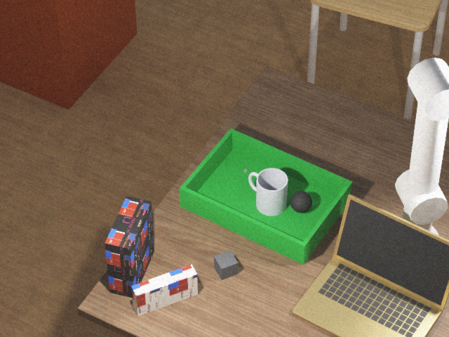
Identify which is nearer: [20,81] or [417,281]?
[417,281]

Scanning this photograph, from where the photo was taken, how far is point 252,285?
11.284 feet

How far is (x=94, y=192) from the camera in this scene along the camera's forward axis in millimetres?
4714

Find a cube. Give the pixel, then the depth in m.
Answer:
(226, 265), 3.425 m

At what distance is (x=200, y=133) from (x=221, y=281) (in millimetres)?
1524

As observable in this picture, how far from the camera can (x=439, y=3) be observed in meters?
4.704

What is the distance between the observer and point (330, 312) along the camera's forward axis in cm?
336.5

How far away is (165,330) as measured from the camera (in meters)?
3.345

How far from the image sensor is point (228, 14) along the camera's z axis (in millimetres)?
5356

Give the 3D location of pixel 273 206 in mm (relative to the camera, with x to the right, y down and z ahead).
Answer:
(131, 101, 3566)

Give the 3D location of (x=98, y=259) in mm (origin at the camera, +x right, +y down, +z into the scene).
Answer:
(-422, 305, 4512)

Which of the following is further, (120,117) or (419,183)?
(120,117)

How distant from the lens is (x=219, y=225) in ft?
11.728

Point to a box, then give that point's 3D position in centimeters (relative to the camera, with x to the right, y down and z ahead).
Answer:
[130,246], at (-22.9, 18.8, 327.0)

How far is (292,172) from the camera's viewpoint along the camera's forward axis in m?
3.675

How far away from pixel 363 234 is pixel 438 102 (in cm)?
49.1

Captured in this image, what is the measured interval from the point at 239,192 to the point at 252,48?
1.658 metres

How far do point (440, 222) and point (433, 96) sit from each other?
630mm
